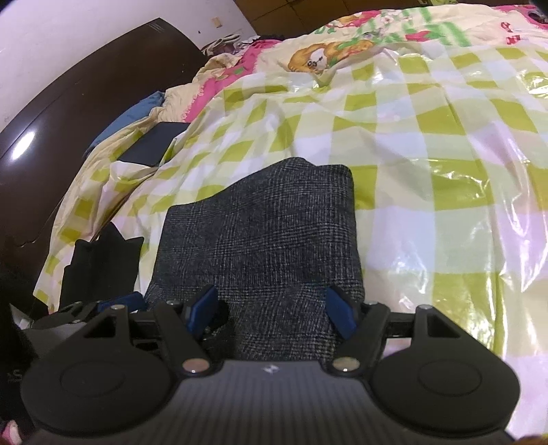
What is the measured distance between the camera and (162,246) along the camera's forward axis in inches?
10.99

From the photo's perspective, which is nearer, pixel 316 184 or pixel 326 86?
pixel 316 184

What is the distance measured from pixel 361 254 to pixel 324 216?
0.136 ft

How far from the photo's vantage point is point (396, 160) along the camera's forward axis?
221 mm

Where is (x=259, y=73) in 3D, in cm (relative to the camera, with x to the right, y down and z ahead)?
(-2.6, -37.4, 53.1)

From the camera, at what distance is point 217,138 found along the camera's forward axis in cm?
51.0

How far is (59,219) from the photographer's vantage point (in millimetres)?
551

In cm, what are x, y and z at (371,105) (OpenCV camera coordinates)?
(14.9, -18.1, 32.3)

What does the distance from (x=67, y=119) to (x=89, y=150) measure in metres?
0.259

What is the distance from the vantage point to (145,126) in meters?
0.706

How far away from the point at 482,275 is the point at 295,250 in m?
0.145

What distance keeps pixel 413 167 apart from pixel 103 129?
3.435ft

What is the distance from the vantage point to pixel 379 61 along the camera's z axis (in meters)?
0.379

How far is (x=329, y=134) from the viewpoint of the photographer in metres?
0.286

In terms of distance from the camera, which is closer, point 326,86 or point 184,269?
point 184,269

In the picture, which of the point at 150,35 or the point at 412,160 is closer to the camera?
the point at 412,160

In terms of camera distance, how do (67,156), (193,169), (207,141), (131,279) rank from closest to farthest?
(131,279) → (193,169) → (207,141) → (67,156)

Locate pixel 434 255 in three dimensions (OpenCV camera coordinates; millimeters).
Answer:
(120, 20, 156)

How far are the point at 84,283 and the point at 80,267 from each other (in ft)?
0.118

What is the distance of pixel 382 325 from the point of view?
75 millimetres

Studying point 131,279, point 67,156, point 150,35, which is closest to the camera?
point 131,279

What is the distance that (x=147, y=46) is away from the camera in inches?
36.64

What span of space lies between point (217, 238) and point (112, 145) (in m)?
0.628
